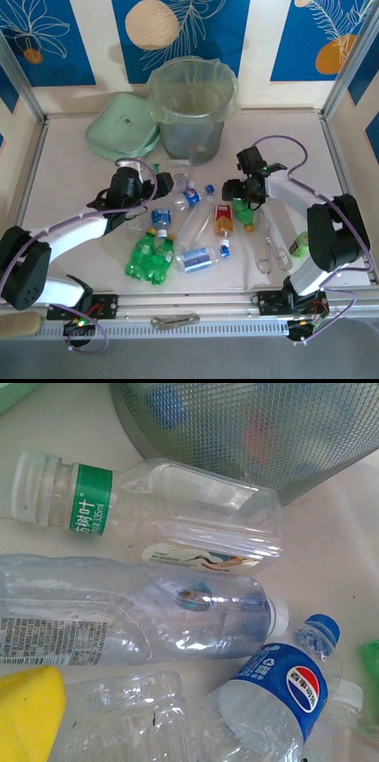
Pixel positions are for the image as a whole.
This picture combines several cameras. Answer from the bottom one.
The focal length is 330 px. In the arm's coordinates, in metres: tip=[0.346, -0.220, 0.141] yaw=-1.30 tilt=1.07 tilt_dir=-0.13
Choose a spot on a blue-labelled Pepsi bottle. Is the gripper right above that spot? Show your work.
Blue-labelled Pepsi bottle: at (292, 694)
Spot straight below the gripper: (138, 701)
Gap right in the picture ≈ 0.086 m
Gap up in the picture ≈ 0.007 m
Picture right, in the arm's axes = (cos(yaw), sin(yaw)) = (cos(-1.30), sin(-1.30)) = (0.267, -0.964)
Picture up, in the arm's axes = (-sin(yaw), cos(yaw)) = (0.964, 0.267)
Move = gap right × picture right + gap up × picture up = 0.086 × (0.267, -0.964) + 0.007 × (0.964, 0.267) = (0.030, -0.081) m
Target = tip + move = (0.346, -0.220) + (0.030, -0.081) = (0.376, -0.301) m
Length of the move = √(0.030² + (-0.081)²) = 0.086 m
Lined up (within 0.02 m)? 0.086 ≥ 0.02, so no
